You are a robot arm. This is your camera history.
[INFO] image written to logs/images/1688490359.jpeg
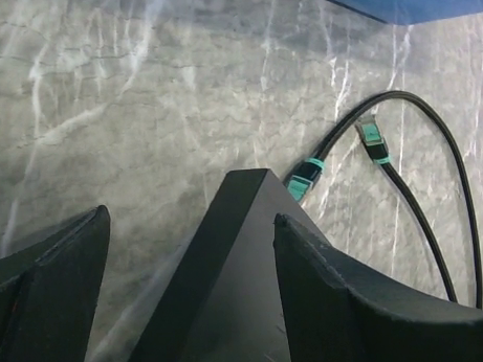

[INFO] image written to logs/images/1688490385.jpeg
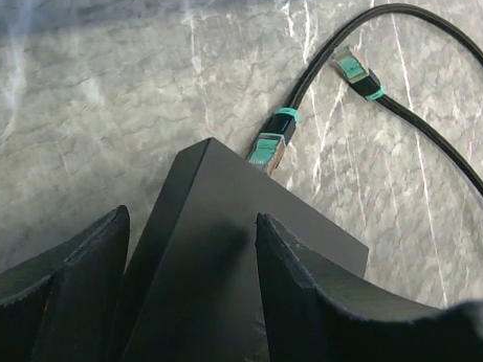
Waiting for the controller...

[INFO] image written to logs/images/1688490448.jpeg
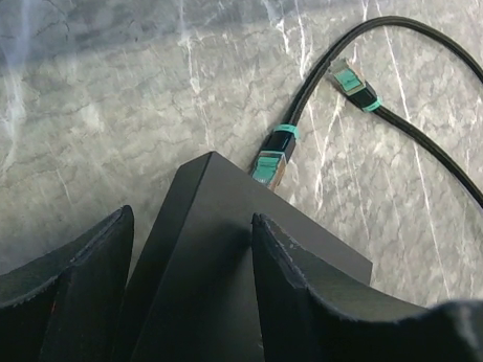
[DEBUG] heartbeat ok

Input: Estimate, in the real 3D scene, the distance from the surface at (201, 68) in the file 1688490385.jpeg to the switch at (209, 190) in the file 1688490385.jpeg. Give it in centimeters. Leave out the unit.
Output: 7.0
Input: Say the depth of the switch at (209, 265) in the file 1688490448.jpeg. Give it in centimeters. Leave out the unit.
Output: 14.0
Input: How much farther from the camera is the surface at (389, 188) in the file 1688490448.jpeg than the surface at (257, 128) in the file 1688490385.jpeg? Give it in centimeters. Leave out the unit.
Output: 6.3
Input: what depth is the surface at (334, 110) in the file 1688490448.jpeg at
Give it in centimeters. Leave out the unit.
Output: 25.0
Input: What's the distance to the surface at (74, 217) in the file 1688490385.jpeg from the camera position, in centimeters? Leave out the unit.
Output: 14.1
